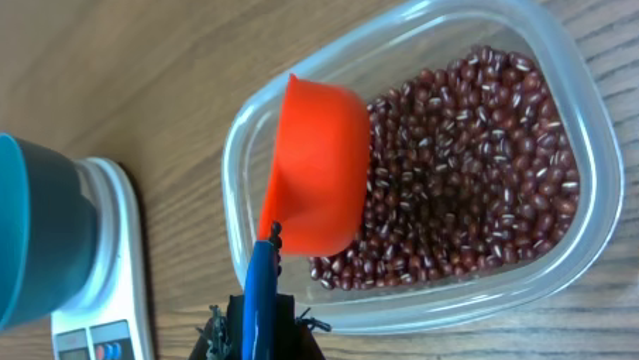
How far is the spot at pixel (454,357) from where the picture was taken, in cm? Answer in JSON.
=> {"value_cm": 23.1}
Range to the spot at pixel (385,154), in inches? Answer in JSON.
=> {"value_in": 8.9}
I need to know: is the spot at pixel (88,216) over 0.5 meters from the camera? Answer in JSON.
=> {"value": false}
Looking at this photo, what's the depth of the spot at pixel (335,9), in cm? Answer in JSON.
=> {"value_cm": 30.1}
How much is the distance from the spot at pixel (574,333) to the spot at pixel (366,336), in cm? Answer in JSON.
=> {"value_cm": 10.2}
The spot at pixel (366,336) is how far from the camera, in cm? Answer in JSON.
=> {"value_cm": 26.1}
